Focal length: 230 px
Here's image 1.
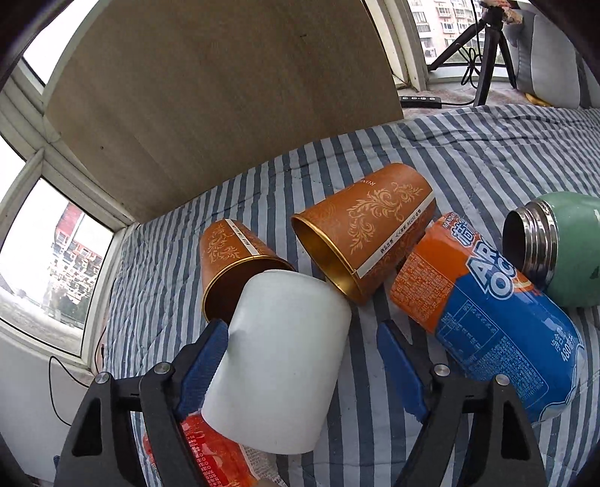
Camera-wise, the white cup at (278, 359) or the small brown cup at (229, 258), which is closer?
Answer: white cup
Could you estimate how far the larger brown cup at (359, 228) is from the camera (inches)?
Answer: 5
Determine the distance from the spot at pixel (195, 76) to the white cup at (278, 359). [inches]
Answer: 14
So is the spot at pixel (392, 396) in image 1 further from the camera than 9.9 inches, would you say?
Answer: no
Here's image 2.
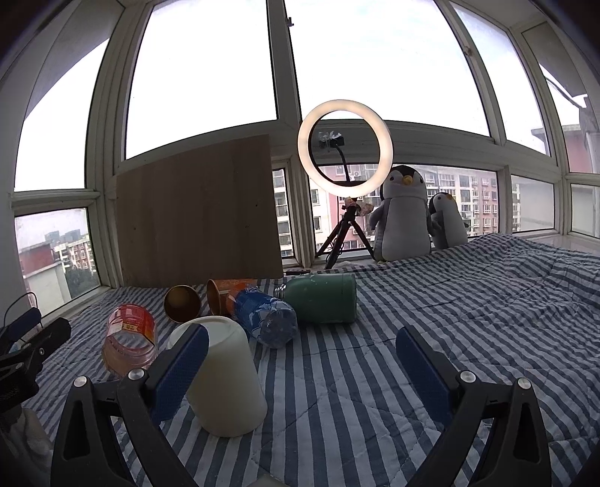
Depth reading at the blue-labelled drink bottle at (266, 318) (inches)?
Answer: 11
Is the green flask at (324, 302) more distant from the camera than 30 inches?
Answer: no
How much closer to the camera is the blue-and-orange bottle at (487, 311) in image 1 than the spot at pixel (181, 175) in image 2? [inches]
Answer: 20
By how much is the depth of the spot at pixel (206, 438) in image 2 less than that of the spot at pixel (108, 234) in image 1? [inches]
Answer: 13
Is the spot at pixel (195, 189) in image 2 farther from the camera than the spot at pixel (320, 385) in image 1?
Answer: yes
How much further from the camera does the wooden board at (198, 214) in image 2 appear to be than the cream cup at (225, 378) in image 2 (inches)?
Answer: 18
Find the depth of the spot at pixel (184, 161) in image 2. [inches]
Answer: 23
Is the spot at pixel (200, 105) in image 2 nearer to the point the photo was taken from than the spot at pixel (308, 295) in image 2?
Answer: no
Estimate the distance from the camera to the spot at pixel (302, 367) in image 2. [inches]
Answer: 10
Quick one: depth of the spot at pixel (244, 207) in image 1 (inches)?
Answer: 11
